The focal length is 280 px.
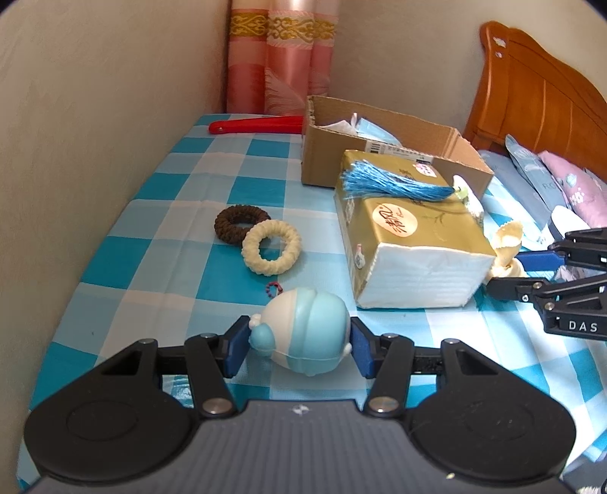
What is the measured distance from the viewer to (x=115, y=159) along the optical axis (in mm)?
215

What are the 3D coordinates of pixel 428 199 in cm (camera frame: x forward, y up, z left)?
(18.7, 4.1, -9.3)

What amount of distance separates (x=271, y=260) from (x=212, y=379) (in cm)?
13.4

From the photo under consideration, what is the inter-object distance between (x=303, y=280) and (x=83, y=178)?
0.197 meters

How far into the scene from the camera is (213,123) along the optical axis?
0.394m

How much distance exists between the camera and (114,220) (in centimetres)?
23.0

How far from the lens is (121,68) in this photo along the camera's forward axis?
0.179 metres

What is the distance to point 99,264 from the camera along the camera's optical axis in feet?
0.633

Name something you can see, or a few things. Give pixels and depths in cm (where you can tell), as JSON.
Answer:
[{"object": "pack", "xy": [402, 235], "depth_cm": 15.9}, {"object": "blue tassel", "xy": [390, 184], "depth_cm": 18.9}, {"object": "red strip", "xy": [257, 123], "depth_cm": 40.2}, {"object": "cream ring", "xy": [271, 247]}, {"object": "cloth", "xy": [507, 247], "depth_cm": 16.5}, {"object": "brown ring", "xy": [237, 224]}]

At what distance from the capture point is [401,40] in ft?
2.765

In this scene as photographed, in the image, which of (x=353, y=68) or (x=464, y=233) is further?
(x=353, y=68)

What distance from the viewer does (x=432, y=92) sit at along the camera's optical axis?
0.985 metres

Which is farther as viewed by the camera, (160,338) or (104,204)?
(104,204)

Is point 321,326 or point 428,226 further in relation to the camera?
point 428,226

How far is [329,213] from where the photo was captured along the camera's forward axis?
10.57 inches

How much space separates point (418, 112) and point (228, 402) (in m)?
1.316

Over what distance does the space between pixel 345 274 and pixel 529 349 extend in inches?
7.02

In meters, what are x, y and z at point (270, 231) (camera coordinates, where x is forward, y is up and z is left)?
(0.212, 0.018, 0.022)
